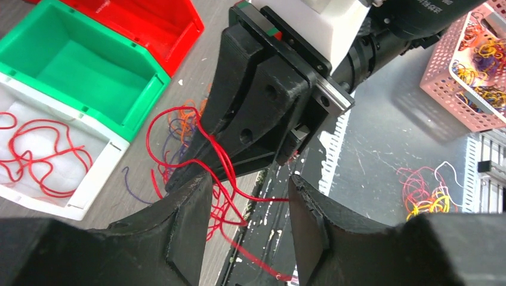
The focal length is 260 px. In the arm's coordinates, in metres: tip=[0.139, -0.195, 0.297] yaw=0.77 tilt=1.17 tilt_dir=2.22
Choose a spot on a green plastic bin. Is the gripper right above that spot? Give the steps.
Green plastic bin: at (65, 56)
Spot straight below the gripper: (200, 202)
Error right in the image ≈ -0.223 m
Error up in the image ≈ 0.219 m
Image right, in the arm's axes = (cos(yaw), sin(yaw)) = (cos(0.77), sin(0.77)) = (0.718, 0.696)
Image up, in the arm's axes = (-sin(yaw), cos(yaw)) = (-0.696, 0.718)
Move = error right × image right + error up × image up = -0.223 × (0.718, 0.696) + 0.219 × (-0.696, 0.718) = (-0.313, 0.002) m
Target = tip + move = (0.139, -0.195) + (-0.313, 0.002) = (-0.174, -0.193) m
Distance to move = √((-0.313)² + 0.002²) = 0.313 m
Lined up (within 0.02 m)? 0.313 ≥ 0.02, so no
